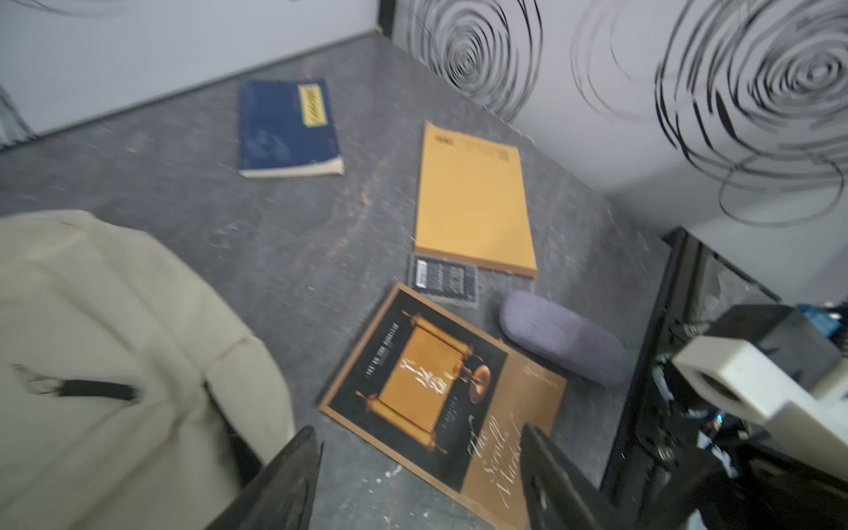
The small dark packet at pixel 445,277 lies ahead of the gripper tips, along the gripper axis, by 0.263 meters.
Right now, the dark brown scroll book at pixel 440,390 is 0.215 meters from the gripper tips.
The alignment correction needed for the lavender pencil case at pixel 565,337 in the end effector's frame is 0.164 meters to the right and 0.129 meters down.
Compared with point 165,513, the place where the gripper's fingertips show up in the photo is higher.
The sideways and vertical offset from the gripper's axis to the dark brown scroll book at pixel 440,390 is 0.020 meters to the right and 0.150 meters down.
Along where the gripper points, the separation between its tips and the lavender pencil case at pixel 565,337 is 0.205 meters.
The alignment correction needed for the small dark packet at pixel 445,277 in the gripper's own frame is 0.031 meters to the right and 0.089 meters down.
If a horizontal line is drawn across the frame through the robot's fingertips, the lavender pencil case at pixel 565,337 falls above it.
